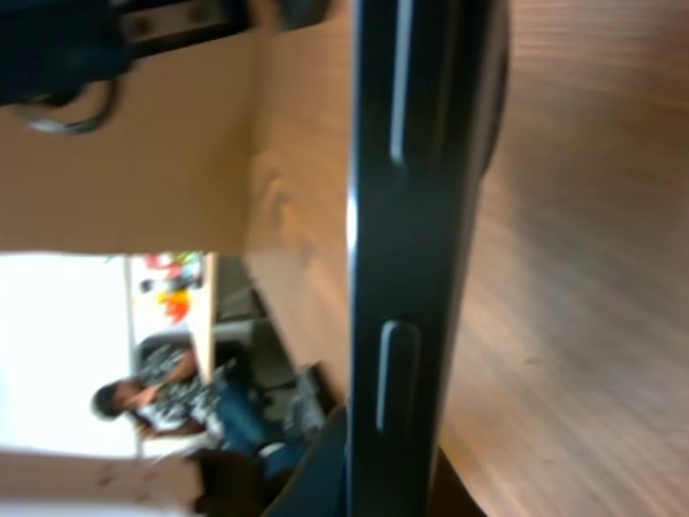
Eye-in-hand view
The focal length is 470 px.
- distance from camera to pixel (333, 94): 473 millimeters
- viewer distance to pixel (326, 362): 529 millimeters
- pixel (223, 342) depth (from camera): 2544 millimeters
